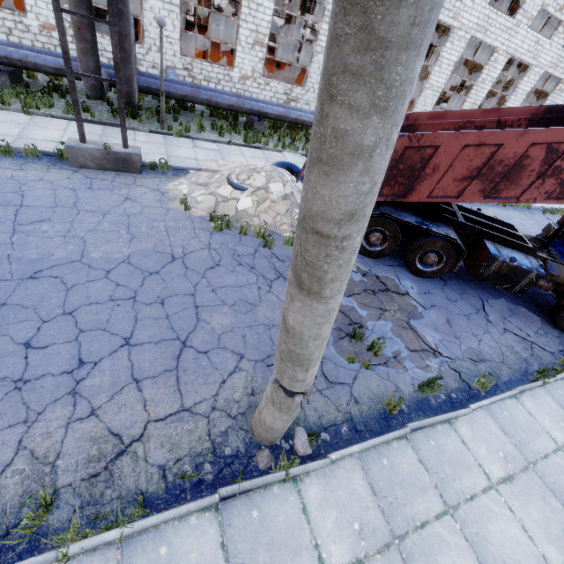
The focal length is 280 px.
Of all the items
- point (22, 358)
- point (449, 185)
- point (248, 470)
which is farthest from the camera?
point (449, 185)

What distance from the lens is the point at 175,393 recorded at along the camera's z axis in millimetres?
4082

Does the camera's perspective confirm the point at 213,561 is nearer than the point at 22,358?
Yes

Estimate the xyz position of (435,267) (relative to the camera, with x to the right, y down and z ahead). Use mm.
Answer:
(4235, -400, 7766)

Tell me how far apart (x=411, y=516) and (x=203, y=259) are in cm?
564

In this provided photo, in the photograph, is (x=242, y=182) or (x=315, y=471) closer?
(x=315, y=471)

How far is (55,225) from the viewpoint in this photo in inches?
233

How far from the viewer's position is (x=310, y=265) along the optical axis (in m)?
1.71

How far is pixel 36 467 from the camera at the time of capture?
313 centimetres

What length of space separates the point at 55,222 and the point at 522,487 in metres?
9.76

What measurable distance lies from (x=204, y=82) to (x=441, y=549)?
1990 cm

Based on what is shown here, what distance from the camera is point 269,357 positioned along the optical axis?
16.1 ft

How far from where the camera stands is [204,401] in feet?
13.5

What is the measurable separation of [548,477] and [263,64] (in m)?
20.0

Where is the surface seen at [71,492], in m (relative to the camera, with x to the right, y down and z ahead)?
(-2.28, 2.28, 3.06)

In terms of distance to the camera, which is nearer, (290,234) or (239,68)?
(290,234)

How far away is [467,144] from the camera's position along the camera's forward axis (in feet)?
19.0

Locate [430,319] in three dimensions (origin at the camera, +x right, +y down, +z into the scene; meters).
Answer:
(3.55, 0.89, 6.73)

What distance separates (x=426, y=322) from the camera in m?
6.68

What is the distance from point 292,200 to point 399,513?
7.07 meters

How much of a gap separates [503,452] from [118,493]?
5793 mm

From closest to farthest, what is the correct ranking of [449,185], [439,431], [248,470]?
[248,470], [439,431], [449,185]

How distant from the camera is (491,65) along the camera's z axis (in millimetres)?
20469
